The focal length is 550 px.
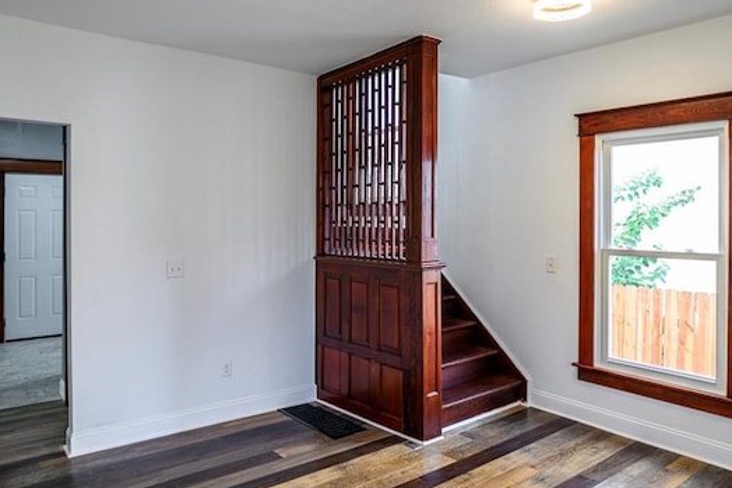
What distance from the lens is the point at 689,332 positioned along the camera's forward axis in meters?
3.43

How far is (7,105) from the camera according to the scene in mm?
3206

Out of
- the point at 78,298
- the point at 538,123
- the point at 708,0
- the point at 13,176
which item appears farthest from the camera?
the point at 13,176

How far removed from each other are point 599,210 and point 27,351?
6.08m

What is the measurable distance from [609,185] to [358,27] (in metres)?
2.03

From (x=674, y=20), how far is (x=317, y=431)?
3488 mm

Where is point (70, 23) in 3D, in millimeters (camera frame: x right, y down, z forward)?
(-1798, -1344, 3292)

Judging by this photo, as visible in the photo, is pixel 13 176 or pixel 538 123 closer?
pixel 538 123

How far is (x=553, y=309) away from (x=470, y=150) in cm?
154

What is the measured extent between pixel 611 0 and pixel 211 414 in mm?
3716

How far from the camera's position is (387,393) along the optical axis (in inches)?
153

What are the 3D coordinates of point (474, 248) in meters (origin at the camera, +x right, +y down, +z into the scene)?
(0.94, 0.04, 4.75)

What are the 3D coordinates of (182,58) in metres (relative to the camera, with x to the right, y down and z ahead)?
(-1.29, -1.31, 3.82)

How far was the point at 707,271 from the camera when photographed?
131 inches

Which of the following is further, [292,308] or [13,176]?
[13,176]

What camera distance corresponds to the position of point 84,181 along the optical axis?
137 inches

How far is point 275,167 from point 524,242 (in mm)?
2058

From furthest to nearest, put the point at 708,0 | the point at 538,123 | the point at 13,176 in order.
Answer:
the point at 13,176 → the point at 538,123 → the point at 708,0

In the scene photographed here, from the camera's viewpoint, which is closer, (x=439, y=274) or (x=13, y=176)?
(x=439, y=274)

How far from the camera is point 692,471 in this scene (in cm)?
321

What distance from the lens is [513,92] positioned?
4.36 metres

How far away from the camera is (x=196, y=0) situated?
2935 millimetres

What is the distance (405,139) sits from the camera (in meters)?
3.72
